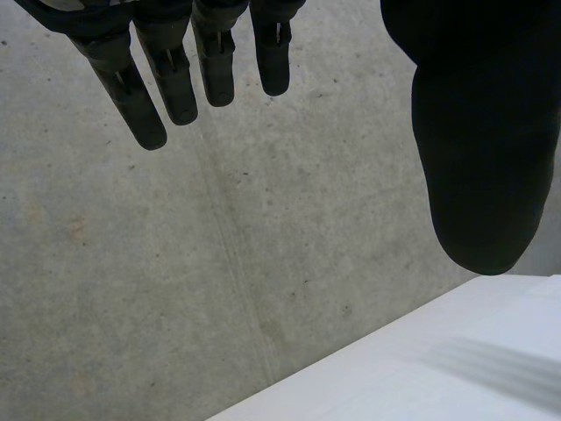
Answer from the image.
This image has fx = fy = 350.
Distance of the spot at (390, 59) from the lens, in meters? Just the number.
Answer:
0.910
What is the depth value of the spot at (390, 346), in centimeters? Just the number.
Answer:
68.7
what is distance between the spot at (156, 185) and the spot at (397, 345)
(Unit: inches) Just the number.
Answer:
22.3
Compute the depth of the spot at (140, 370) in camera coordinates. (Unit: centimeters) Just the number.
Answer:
60.5
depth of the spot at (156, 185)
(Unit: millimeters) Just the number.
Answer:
651
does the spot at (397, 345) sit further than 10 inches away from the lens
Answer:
yes
